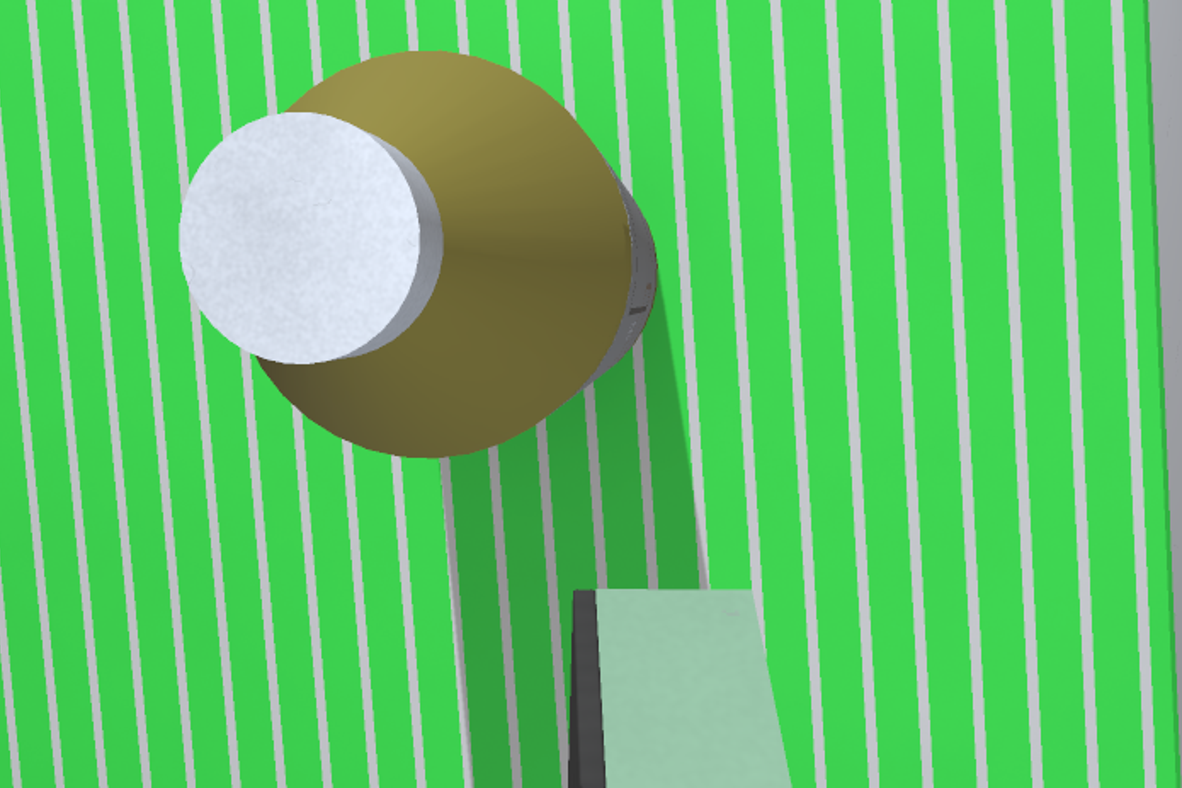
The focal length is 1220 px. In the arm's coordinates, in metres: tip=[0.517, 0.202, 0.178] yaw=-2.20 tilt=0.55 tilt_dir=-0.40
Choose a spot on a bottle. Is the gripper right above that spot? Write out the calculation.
Bottle: pixel (366, 254)
Going straight down, the gripper lands at: (543, 402)
Offset right in the picture ≈ 0.006 m, ignoring height (the point only appears left of the landing spot because of the viewpoint)
Offset up in the picture ≈ 0.036 m
Picture right, in the arm's axes = (cos(yaw), sin(yaw)) = (cos(-2.20), sin(-2.20)) = (-0.589, -0.808)
Picture up, in the arm's axes = (-sin(yaw), cos(yaw)) = (0.808, -0.589)
Move = offset right × picture right + offset up × picture up = 0.006 × (-0.589, -0.808) + 0.036 × (0.808, -0.589) = (0.026, -0.026) m
Goal = tip + move = (0.517, 0.202) + (0.026, -0.026) = (0.543, 0.176) m
Distance to move = √(0.026² + (-0.026)²) = 0.037 m
Lined up (within 0.02 m)? 0.037 ≥ 0.02, so no
